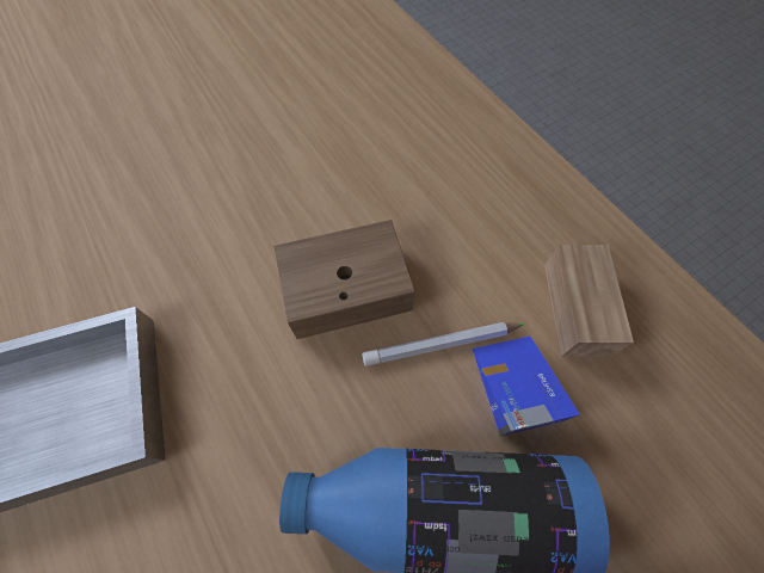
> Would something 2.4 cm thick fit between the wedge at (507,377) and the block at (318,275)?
yes
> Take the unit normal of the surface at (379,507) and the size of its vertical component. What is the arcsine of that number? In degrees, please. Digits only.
87
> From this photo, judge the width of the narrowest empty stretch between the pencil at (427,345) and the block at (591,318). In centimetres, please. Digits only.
2.4
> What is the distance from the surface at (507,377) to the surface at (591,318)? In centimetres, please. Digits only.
6.7
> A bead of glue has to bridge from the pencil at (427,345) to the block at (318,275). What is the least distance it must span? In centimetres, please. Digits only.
2.3
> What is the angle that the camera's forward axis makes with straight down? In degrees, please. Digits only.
26
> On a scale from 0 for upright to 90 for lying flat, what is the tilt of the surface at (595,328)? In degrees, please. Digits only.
90
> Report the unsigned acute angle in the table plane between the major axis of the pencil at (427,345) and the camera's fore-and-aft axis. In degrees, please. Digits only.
78
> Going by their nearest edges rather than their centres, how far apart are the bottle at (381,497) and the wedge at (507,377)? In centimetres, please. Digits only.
1.3
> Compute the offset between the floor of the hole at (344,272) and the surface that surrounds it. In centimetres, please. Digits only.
1.4
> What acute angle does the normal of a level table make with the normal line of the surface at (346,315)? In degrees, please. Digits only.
90
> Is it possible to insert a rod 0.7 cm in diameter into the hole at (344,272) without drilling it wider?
yes
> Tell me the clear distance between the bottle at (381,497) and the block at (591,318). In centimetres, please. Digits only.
6.9
